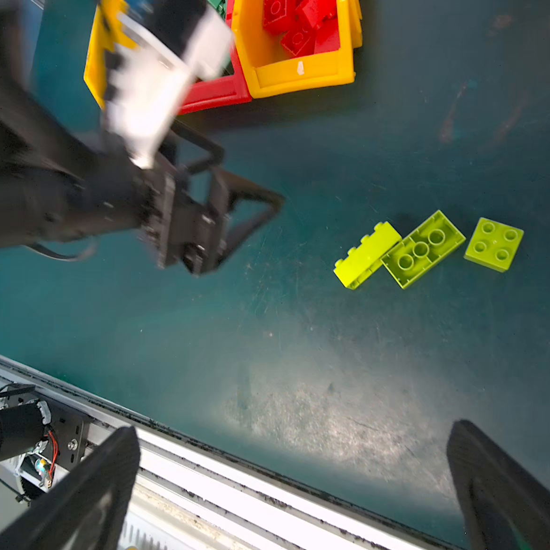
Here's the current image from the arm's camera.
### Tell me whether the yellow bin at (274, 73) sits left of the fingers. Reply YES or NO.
YES

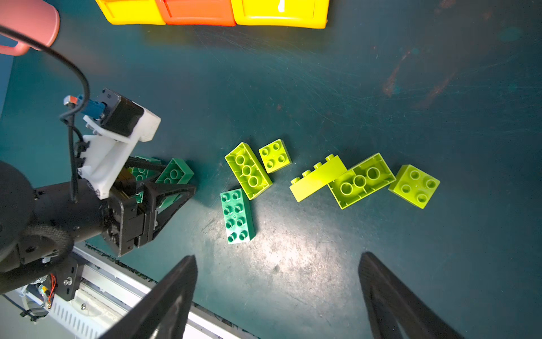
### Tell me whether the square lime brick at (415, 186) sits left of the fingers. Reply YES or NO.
NO

